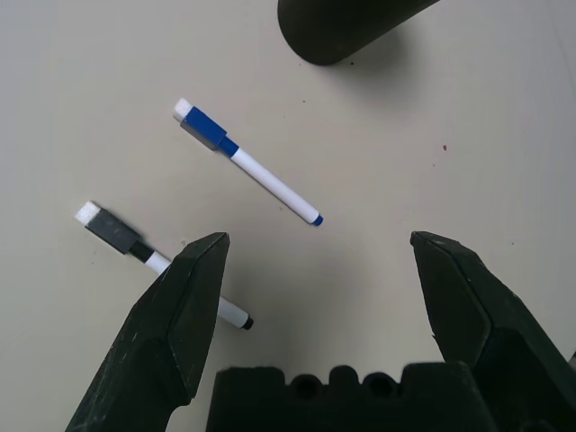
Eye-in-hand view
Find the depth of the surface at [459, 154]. around 0.295m
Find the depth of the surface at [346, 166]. around 0.245m
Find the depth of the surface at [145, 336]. around 0.075m
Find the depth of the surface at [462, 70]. around 0.297m
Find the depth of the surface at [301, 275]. around 0.229m
